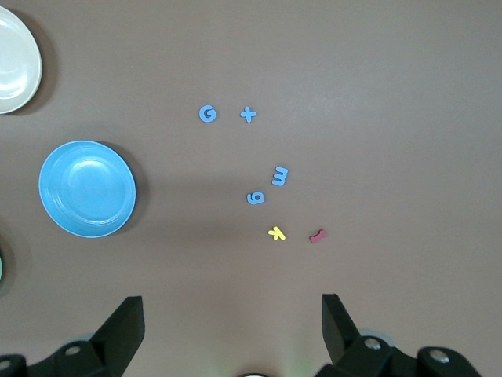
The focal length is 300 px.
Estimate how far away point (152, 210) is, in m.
0.633
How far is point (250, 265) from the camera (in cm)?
64.8
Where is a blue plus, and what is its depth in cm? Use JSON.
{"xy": [248, 114], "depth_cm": 59.1}
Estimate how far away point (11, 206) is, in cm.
64.2
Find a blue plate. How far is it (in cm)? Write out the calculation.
Location: (86, 182)
Edges: (51, 153), (123, 224)
Apparent size = √((123 - 51)² + (224 - 153)²) = 101 px
True size ≈ 19.8 cm
Depth = focal length · true size / apparent size = 300 · 19.8 / 101 = 58.8 cm
